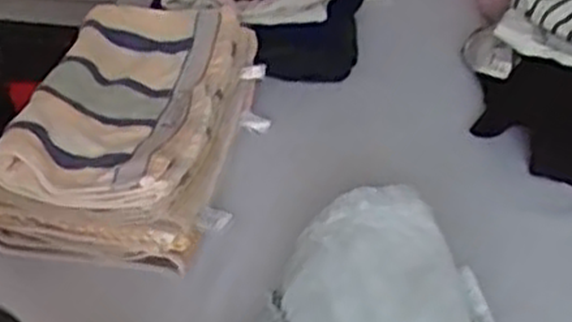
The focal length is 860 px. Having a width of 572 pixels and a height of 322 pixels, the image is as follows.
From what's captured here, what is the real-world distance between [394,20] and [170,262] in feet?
2.012

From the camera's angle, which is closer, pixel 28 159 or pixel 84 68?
pixel 28 159

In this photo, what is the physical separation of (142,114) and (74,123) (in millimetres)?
69

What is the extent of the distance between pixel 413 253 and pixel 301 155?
0.409 metres

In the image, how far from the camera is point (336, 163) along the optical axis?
3.253 ft

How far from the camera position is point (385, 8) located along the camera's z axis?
3.956 feet

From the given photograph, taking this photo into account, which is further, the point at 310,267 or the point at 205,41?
the point at 205,41

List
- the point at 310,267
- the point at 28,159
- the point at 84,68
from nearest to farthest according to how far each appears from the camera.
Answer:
the point at 310,267 → the point at 28,159 → the point at 84,68

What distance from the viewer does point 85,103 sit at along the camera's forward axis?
2.663ft

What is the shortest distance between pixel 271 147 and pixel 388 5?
30.4 centimetres

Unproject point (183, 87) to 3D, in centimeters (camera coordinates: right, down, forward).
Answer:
(-10.2, -7.2, 85.0)

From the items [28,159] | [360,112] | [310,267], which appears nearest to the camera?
[310,267]

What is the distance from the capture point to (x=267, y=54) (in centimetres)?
93.9

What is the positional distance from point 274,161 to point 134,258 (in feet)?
1.127

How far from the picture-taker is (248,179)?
1053 mm

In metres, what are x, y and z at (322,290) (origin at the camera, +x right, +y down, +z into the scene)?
(0.025, 0.089, 0.591)

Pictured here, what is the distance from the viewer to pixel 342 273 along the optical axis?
60.3cm

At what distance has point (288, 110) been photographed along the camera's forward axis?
1002 millimetres

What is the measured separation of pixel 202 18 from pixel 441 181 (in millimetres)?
303

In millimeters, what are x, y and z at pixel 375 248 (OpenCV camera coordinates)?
(64, 62, 617)

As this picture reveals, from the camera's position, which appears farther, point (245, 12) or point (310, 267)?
point (245, 12)

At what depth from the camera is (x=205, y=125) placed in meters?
0.780

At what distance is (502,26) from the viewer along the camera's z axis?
93.0cm
